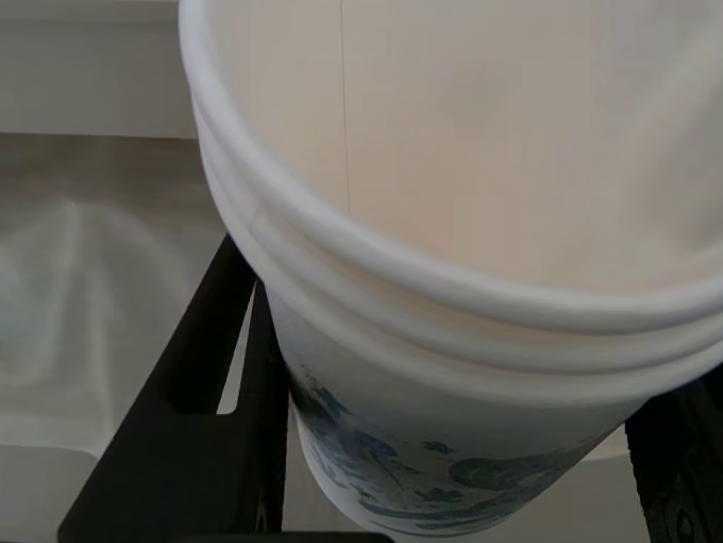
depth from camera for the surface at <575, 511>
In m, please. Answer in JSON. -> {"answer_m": 0.813}
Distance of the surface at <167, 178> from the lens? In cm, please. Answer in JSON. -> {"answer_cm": 73.1}
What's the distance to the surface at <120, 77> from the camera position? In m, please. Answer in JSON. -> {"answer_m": 0.450}
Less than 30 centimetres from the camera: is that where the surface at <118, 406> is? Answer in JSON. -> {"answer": false}
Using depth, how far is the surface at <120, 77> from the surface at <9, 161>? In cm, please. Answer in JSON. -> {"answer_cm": 39.3}
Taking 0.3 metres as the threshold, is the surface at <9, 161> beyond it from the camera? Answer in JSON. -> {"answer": true}
